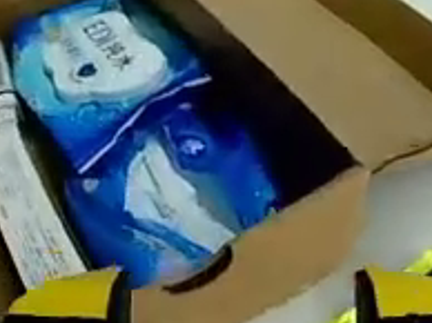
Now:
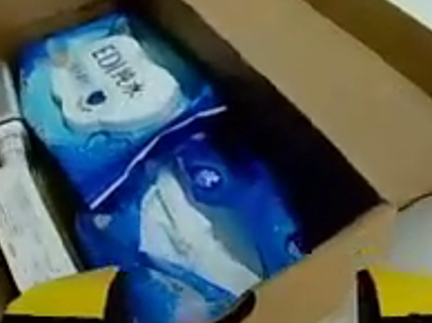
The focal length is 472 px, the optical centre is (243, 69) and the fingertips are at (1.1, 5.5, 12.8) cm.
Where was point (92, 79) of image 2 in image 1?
[83, 52]
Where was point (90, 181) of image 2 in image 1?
[79, 148]
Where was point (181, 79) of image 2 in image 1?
[169, 52]
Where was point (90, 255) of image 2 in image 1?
[79, 220]
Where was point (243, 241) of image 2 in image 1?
[225, 205]
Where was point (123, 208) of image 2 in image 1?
[111, 173]
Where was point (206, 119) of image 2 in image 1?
[192, 89]
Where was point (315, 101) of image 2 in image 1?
[296, 72]
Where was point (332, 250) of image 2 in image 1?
[307, 208]
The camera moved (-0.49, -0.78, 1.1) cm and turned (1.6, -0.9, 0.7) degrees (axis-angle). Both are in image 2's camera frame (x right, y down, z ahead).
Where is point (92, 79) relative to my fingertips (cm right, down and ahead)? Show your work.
Match in image 1: (83, 52)
Lens distortion: small
With the camera's turn undone = (83, 52) rotated by (-1.6, 0.9, -0.7) degrees = (91, 67)
Shift in y = 67 - 79 = -12 px
Pixels from centre = 67 - 69 = -2 px
Depth = (focal length * move down - pixels from centre * move ahead) / shift = (472 * (-0.78) - (-2) * 1.1) / (-12) = (-368.16 - (-2.2)) / (-12) = -365.96 / (-12) = 30.5 cm
Right of the camera ~ -10.1 cm
Down from the camera ~ 0.6 cm
Offset = (right, down, depth) - fingertips = (-10.1, 0.6, 30.5) - (1.1, 5.5, 12.8) = (-11.2, -4.9, 17.7) cm
Between the fingers? no
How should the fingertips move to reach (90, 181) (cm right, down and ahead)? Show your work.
Match in image 1: (79, 148)
Lens distortion: too large to triangulate
Depth by eye ~ 23.3 cm
Right of the camera ~ -8.0 cm
Down from the camera ~ 5.9 cm
Offset = (right, down, depth) - fingertips = (-8.0, 5.9, 23.3) - (1.1, 5.5, 12.8) = (-9.1, 0.4, 10.5) cm
Between the fingers? no
